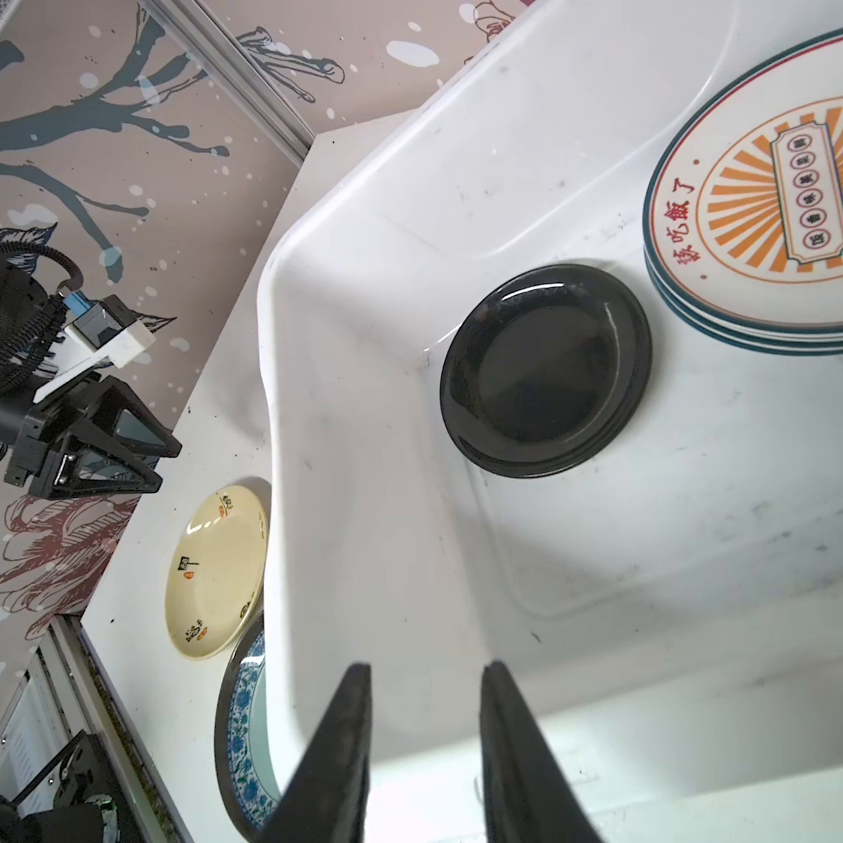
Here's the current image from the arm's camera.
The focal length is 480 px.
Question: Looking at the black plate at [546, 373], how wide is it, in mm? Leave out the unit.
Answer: 147

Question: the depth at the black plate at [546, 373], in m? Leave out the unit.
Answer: 0.330

